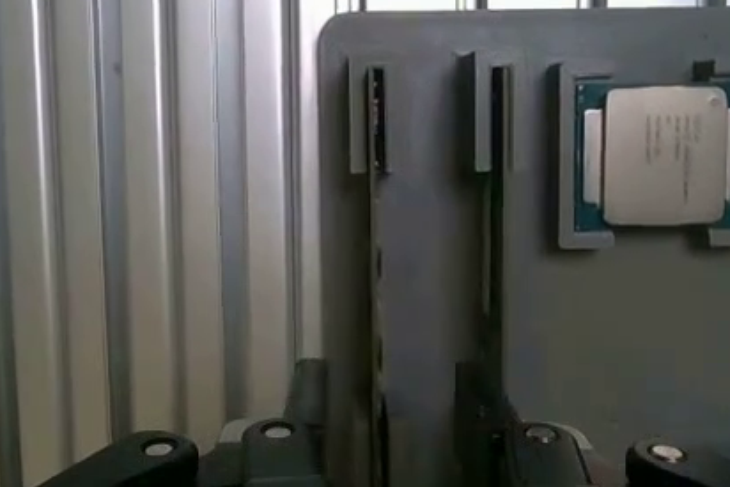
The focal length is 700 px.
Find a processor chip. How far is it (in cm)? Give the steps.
Location: (667, 170)
Edges: (669, 87), (669, 225)
Apparent size = 225 - 87 = 138 px
Real size: about 4.2 cm
Distance = focal length * real size / apparent size = 700 * 4.2 / 138 = 21.3 cm
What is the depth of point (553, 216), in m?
0.225
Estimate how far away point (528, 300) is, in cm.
22.8
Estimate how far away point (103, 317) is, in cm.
23.5
